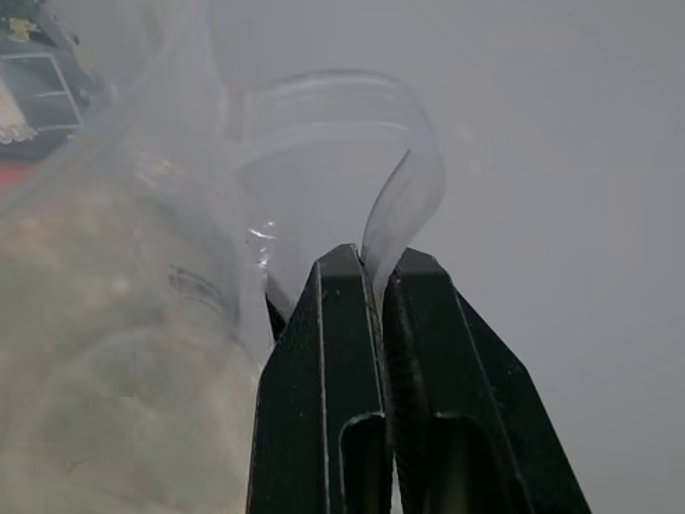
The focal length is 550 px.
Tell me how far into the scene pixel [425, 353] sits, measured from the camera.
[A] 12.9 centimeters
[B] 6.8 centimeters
B
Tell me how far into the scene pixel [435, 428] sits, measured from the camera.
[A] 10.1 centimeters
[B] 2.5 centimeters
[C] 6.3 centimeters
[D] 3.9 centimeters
C
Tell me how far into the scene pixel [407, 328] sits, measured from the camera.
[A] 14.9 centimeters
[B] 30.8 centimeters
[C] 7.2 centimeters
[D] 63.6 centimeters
C
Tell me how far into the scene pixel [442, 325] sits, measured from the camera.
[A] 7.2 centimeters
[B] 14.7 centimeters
A
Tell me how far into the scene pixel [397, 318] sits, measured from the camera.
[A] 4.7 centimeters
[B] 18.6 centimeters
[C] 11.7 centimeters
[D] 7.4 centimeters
D
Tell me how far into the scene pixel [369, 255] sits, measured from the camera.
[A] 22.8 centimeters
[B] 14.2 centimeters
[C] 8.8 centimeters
C
